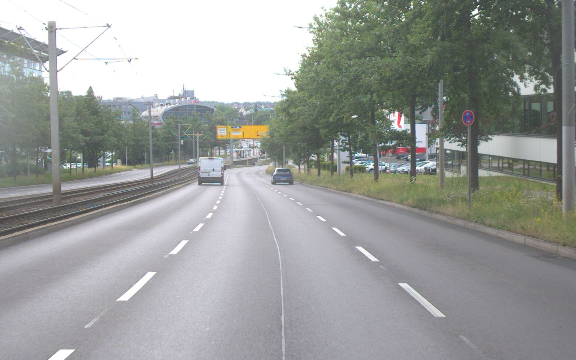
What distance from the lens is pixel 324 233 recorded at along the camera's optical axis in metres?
22.5

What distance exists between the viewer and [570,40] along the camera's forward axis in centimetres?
2206

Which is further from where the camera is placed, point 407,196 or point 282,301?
point 407,196

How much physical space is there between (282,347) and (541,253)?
10259mm

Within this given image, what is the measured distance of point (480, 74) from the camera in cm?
3225

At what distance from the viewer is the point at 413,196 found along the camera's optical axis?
3751 centimetres

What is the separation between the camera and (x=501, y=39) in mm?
28673

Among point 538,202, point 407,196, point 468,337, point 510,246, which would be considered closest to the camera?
point 468,337

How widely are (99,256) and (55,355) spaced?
8.45 m

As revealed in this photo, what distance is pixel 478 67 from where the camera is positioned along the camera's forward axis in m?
30.6

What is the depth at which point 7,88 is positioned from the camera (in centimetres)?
7776

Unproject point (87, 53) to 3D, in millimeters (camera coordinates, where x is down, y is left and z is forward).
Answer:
(-5013, 8146, 42117)

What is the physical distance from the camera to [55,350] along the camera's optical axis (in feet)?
27.2

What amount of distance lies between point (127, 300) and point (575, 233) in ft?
31.7

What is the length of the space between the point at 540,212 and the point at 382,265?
27.7ft

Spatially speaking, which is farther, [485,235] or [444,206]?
[444,206]

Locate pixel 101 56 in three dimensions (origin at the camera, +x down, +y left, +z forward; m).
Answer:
(-4.89, 7.60, 42.27)

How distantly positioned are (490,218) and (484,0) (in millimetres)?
5307

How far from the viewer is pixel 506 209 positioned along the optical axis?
87.1 feet

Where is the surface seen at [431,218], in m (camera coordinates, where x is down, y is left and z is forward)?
(1.18, -4.09, 28.83)

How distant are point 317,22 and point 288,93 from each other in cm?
1338

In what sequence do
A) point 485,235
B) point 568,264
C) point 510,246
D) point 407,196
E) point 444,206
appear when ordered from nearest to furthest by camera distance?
point 568,264
point 510,246
point 485,235
point 444,206
point 407,196

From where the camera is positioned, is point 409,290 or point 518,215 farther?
point 518,215
